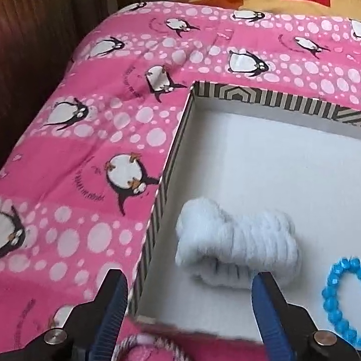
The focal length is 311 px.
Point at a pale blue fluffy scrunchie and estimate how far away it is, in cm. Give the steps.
Position in the image: (236, 239)
Edge pixels: (177, 236), (301, 259)
Size in the image = √((301 - 177)² + (259 - 236)²) = 126 px
Real size ≈ 7.8 cm
Depth = focal length × real size / size in the image = 311 × 7.8 / 126 = 19.3 cm
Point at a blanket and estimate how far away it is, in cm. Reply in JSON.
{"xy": [52, 189], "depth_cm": 24.6}
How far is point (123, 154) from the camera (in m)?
0.272
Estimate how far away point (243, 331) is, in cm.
18.9
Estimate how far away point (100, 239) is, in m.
0.227
